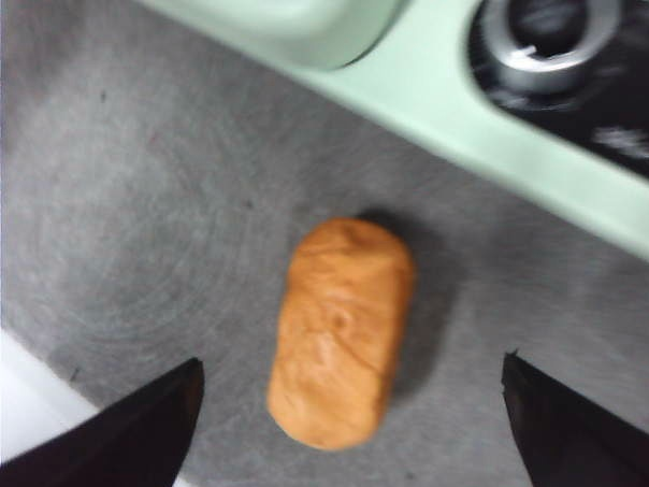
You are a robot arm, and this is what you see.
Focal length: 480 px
Query: How far is the fingertip position from the potato in cm? Leave out the unit.
Result: 5.7
